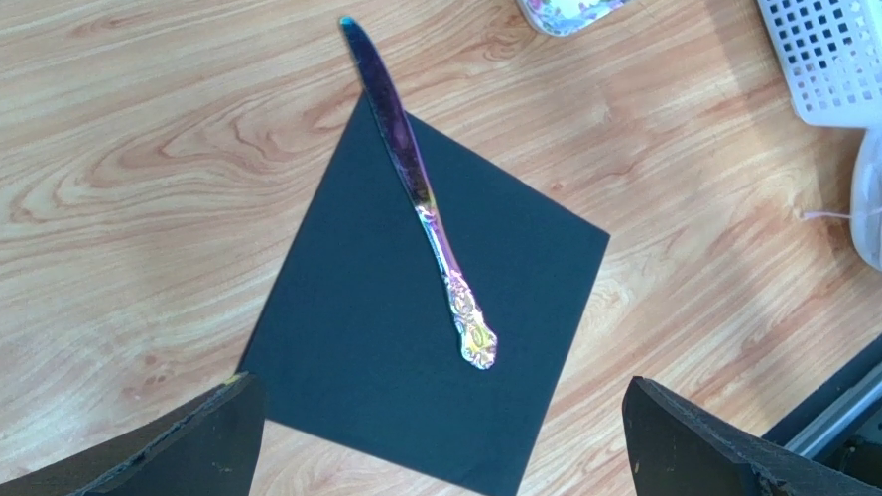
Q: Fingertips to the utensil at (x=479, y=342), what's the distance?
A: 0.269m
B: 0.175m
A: A
